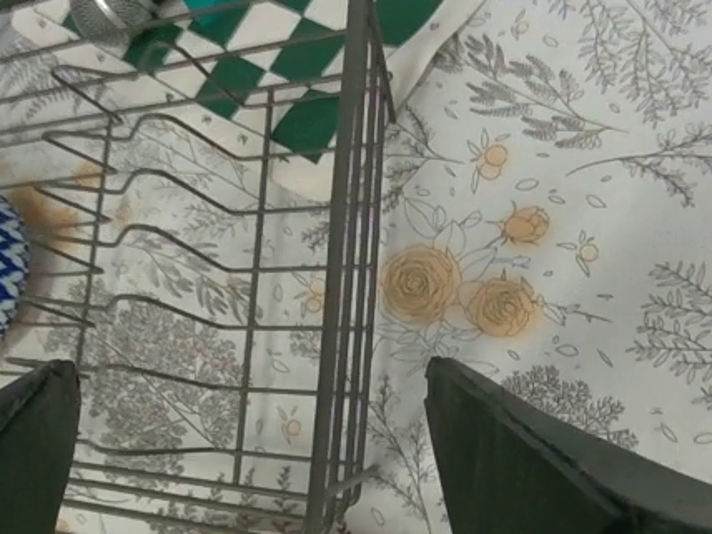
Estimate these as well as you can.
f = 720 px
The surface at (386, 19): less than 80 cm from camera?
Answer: yes
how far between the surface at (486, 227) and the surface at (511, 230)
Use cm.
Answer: The distance separating the surface at (486, 227) and the surface at (511, 230) is roughly 1.1 cm.
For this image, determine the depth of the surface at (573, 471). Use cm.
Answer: The surface at (573, 471) appears at a camera distance of 8.8 cm.
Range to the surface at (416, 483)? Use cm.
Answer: The surface at (416, 483) has a depth from the camera of 32.8 cm.
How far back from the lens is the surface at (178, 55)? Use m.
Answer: The camera sees the surface at (178, 55) at a depth of 0.443 m.
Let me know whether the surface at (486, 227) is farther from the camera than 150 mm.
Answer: yes
